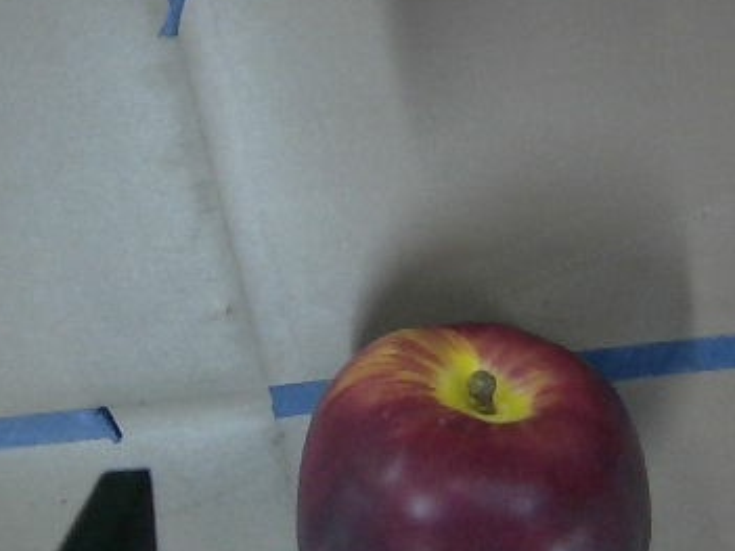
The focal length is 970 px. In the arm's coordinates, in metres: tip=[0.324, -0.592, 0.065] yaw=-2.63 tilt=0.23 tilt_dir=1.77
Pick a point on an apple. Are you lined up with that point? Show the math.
Apple: at (474, 480)
Where the gripper would land: (444, 276)
Offset right in the picture ≈ 0.006 m
Offset up in the picture ≈ -0.015 m
Picture right, in the arm's axes = (cos(yaw), sin(yaw)) = (cos(-2.63), sin(-2.63)) = (-0.872, -0.490)
Picture up, in the arm's axes = (-sin(yaw), cos(yaw)) = (0.490, -0.872)
Move = offset right × picture right + offset up × picture up = 0.006 × (-0.872, -0.490) + (-0.015) × (0.490, -0.872) = (-0.013, 0.010) m
Goal = tip + move = (0.324, -0.592) + (-0.013, 0.010) = (0.311, -0.582) m
Length of the move = √((-0.013)² + 0.010²) = 0.016 m
Lined up (within 0.02 m)? 0.016 < 0.02, so yes
